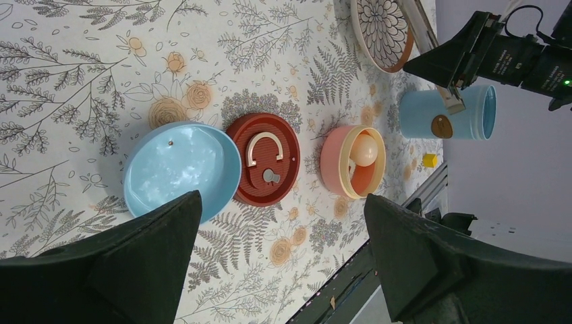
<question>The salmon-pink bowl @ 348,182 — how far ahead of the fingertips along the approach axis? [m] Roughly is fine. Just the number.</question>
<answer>0.17</answer>
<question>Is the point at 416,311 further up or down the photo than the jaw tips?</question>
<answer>down</answer>
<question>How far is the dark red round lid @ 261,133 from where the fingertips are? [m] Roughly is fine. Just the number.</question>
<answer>0.21</answer>
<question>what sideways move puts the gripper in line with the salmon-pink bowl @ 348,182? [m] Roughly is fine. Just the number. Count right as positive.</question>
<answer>+0.09</answer>
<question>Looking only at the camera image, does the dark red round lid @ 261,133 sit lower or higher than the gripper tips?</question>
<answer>higher</answer>
